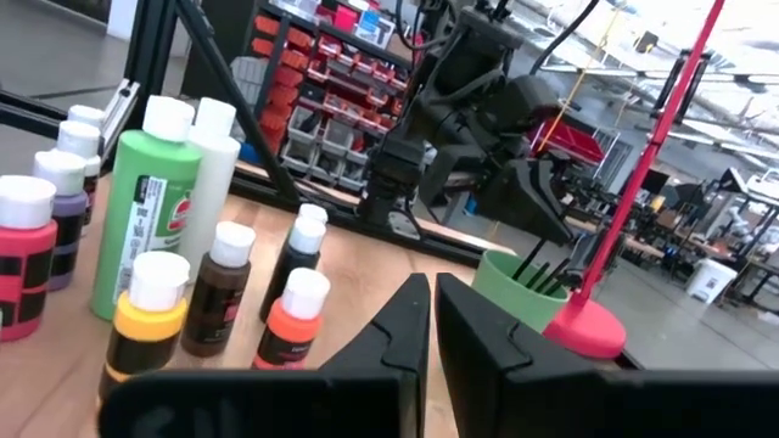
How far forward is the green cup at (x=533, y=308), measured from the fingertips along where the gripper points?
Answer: Roughly 18.6 centimeters.
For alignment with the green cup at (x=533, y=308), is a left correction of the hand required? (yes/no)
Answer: No
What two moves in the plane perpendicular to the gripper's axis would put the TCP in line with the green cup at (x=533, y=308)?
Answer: 10.7 centimeters right; 12.7 centimeters down.
